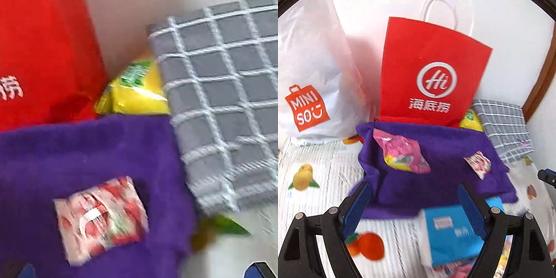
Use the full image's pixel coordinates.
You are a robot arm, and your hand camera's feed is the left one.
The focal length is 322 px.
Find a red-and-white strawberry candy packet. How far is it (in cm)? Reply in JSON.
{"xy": [100, 219], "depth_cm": 26.4}
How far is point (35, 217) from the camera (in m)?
0.302
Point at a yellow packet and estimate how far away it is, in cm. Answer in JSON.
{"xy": [134, 91], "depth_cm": 32.9}
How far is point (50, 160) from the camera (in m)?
0.344
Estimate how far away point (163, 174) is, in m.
0.270
